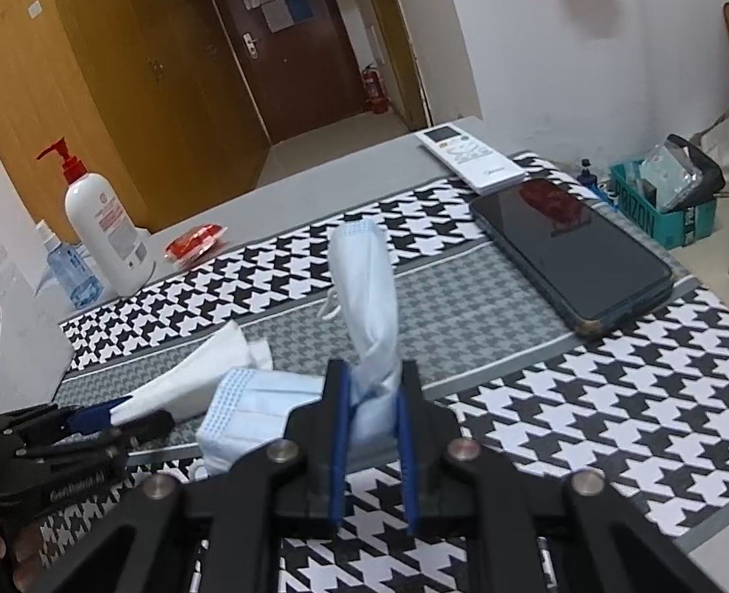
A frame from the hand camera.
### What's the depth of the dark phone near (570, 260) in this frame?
~0.230 metres

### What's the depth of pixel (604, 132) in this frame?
~1.260 metres

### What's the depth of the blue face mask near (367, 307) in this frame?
~0.119 metres

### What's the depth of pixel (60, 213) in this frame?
~1.343 metres

